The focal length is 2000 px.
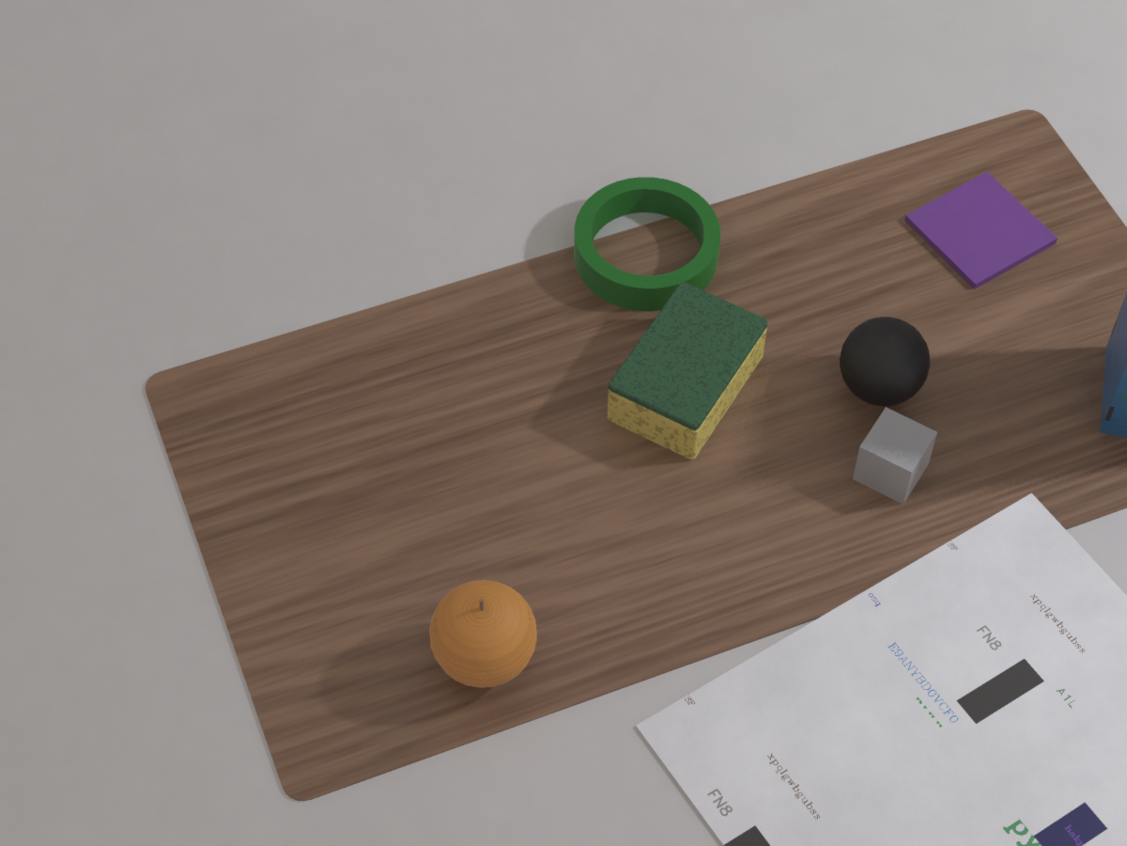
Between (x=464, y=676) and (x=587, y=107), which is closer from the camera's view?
(x=464, y=676)

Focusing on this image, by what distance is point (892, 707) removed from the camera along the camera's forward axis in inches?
45.54

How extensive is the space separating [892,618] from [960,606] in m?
0.042

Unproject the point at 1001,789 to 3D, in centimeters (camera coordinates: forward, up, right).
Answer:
(112.7, -20.7, 24.7)

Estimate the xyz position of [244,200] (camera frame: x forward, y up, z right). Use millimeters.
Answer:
(1381, 154, -221)

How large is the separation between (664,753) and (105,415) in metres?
0.422

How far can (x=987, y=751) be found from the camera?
1141 mm

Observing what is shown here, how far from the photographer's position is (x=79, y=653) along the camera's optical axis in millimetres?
1176

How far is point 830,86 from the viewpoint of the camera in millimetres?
1448

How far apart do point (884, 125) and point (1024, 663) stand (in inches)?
17.17

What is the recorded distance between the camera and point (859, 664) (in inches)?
46.18

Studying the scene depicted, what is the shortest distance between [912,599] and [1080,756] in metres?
0.134

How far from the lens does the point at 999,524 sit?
1.230m

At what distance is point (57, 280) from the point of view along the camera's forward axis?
1.339 meters

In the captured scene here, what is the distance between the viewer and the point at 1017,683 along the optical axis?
1166mm

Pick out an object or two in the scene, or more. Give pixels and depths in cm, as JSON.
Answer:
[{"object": "sponge", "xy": [687, 369], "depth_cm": 124.9}]

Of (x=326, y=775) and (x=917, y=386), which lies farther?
(x=917, y=386)

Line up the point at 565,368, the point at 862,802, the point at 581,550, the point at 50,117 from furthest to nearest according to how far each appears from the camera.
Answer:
the point at 50,117 > the point at 565,368 > the point at 581,550 > the point at 862,802
